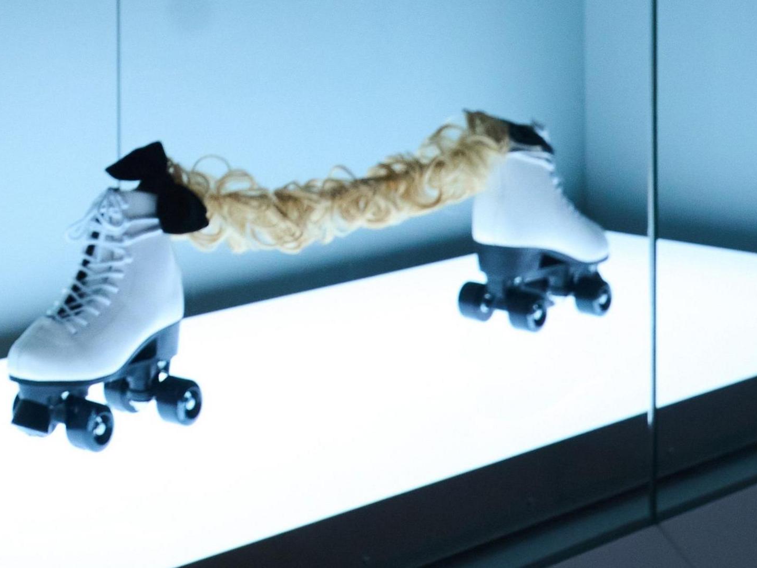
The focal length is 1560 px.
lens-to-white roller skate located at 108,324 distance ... 1.67 metres
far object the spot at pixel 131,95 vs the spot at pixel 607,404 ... The spot at pixel 607,404
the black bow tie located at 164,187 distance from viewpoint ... 1.53 metres
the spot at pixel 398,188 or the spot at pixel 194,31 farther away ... The spot at pixel 398,188
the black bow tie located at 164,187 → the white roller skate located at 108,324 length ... 0.22 metres
